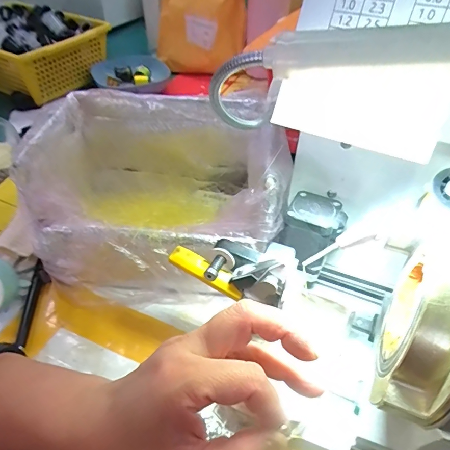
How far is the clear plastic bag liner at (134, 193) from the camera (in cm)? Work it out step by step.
Opposite edges: (11, 175), (292, 175)
Physical size ≈ 29.0 cm
Size in pixels = 292 - 11 = 281 px
Focal length ≈ 380 px
Depth = focal length × physical size / size in pixels = 380 × 29.0 / 281 = 39.2 cm
